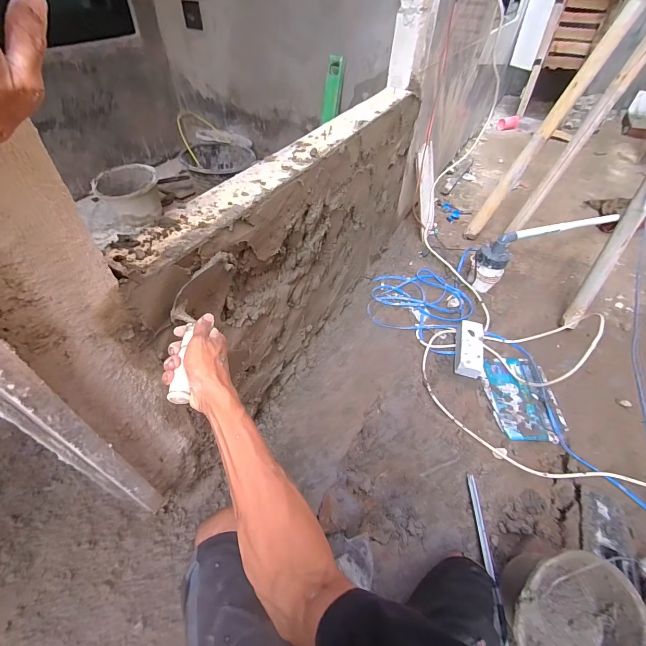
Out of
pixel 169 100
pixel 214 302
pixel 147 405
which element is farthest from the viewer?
pixel 169 100

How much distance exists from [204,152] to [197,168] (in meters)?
0.242

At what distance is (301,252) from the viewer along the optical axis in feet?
2.822

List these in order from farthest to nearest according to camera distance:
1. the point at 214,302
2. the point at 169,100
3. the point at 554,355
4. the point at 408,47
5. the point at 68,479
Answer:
1. the point at 169,100
2. the point at 554,355
3. the point at 408,47
4. the point at 68,479
5. the point at 214,302

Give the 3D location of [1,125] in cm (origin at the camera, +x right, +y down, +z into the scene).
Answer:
(-22.4, -13.6, 24.1)

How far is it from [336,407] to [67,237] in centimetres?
84.5

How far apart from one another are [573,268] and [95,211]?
219.2 cm

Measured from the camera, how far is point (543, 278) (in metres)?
1.520

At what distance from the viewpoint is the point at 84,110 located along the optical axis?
1.444 m

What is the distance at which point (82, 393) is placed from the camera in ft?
1.378

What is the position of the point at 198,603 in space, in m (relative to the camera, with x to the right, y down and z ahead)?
(-0.192, 0.432, 0.497)

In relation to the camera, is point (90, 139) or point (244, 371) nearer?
point (244, 371)

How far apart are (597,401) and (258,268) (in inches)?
47.99

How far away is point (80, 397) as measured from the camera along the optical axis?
42.0 centimetres

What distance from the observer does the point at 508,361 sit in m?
1.206

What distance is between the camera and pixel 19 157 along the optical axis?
28.6 centimetres

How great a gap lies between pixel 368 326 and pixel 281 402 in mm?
463

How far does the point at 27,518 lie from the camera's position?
639 mm

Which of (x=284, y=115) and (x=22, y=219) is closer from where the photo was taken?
(x=22, y=219)

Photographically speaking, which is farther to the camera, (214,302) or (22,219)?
(214,302)

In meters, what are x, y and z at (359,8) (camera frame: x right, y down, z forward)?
(0.123, -1.055, 1.201)

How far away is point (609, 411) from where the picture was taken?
44.16 inches

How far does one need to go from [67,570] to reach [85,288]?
595 millimetres
